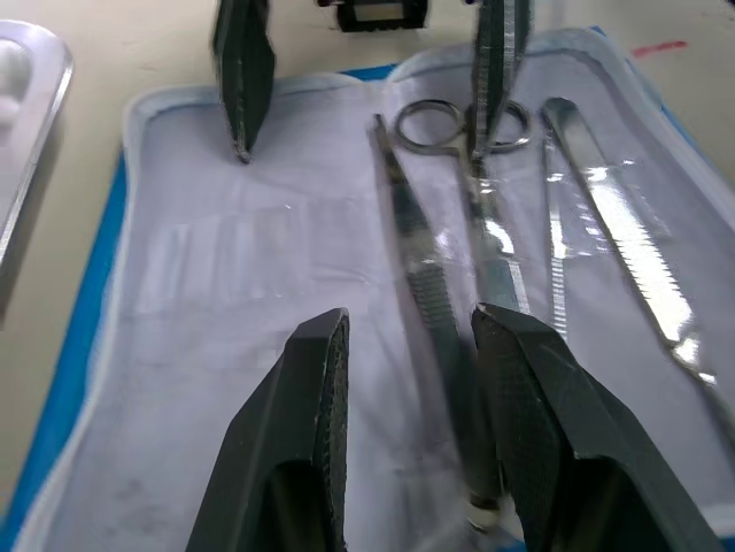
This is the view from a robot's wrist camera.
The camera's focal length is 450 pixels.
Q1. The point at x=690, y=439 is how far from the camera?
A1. roughly 90 millimeters

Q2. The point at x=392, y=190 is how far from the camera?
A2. roughly 134 millimeters

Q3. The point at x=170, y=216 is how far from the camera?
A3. roughly 130 millimeters

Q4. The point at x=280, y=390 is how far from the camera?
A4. roughly 68 millimeters

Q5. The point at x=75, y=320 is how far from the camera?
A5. roughly 115 millimeters

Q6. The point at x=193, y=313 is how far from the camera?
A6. roughly 113 millimeters

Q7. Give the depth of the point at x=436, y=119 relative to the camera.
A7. roughly 149 millimeters

